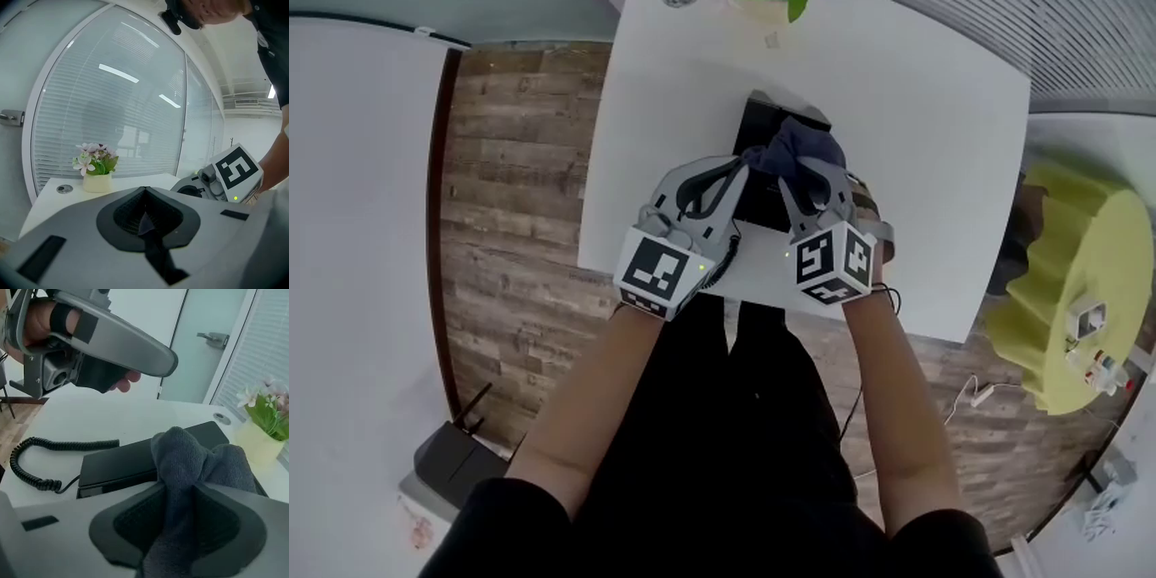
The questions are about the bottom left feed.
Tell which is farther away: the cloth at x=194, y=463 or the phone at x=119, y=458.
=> The phone is further.
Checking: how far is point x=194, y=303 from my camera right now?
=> I'd estimate 66.4 cm.
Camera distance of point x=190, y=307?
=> It's about 72.5 cm away.
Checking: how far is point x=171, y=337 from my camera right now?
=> Around 109.6 cm.
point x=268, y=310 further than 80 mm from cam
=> Yes.
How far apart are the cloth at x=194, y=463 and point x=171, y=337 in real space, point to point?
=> 143.8 cm
